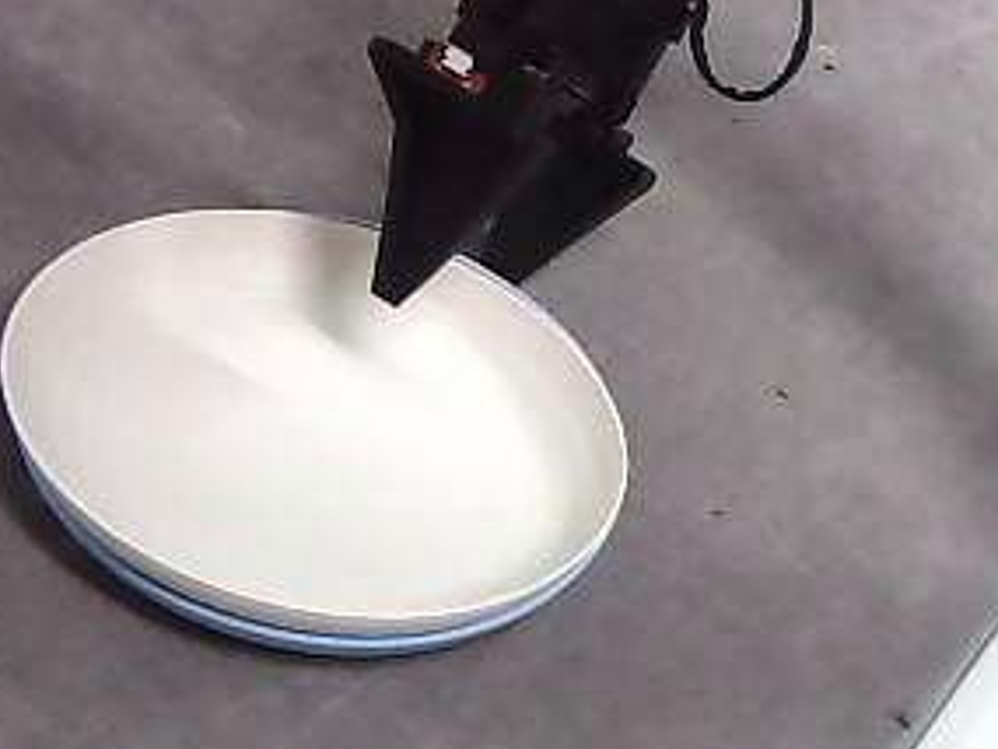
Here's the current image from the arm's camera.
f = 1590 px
Question: Depth of the white plate from the viewer? No need to be exact.
Answer: 545 mm

Question: How wide does the white plate measure? No need to be exact.
Answer: 200 mm

